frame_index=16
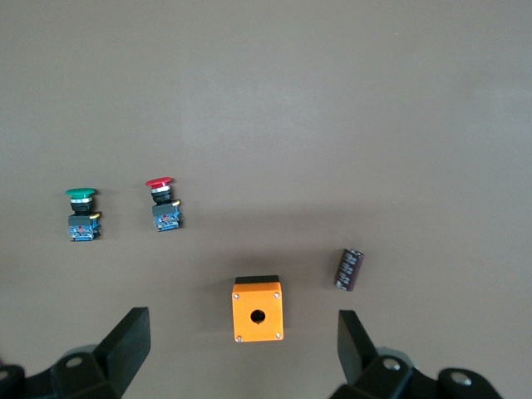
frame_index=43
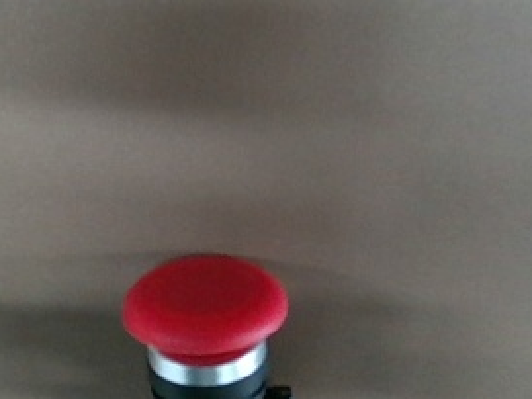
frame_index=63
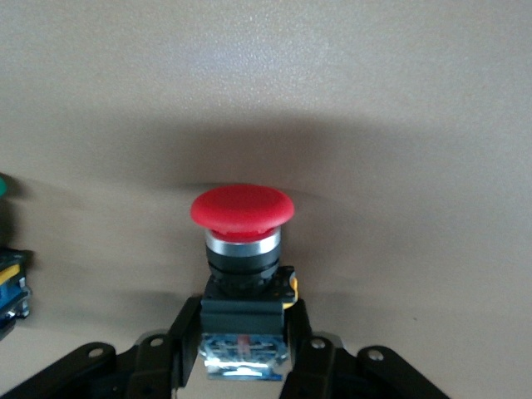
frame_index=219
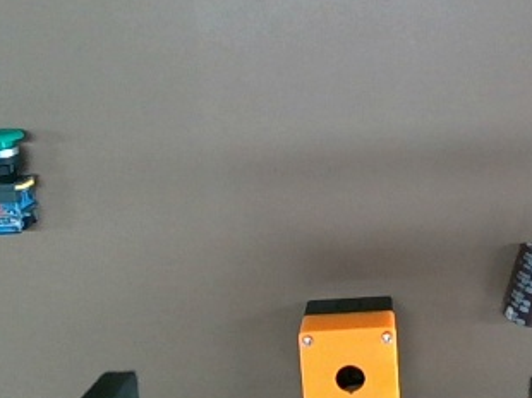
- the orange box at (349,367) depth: 51.8 centimeters.
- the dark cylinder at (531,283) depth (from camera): 50.1 centimeters.
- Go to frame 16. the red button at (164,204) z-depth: 48.2 centimeters.
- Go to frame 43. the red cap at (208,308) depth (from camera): 17.6 centimeters.
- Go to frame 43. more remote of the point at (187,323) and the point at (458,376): The point at (458,376).
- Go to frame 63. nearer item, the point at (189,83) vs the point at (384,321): The point at (189,83).
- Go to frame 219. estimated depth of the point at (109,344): 59.4 centimeters.
